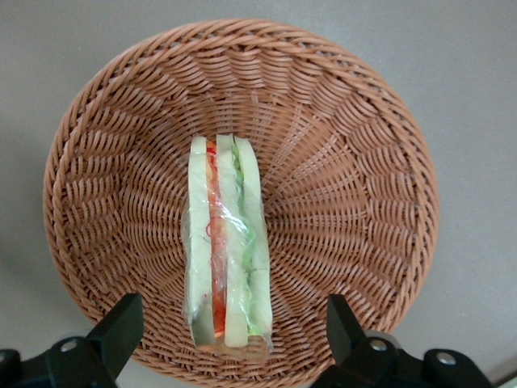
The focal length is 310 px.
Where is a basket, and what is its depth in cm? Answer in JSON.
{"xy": [347, 162], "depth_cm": 26.0}
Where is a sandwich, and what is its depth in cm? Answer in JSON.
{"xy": [224, 259], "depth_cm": 18.5}
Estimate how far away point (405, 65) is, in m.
0.25
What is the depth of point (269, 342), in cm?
18.0
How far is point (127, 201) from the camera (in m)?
0.27
